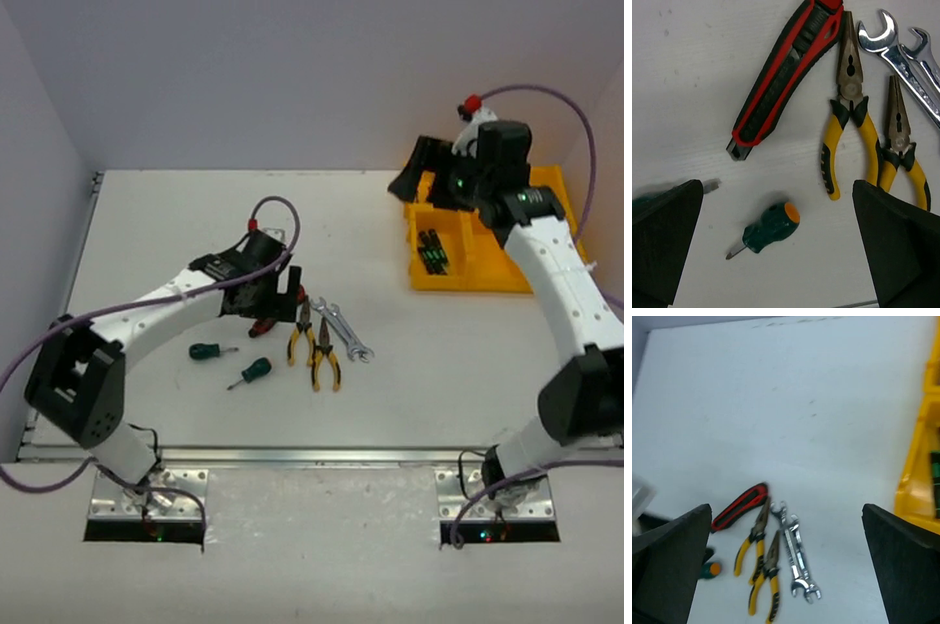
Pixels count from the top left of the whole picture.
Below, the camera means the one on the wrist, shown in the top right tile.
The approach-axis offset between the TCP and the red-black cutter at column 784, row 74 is 0.096 m.
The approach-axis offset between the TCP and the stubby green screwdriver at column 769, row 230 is 0.013 m.
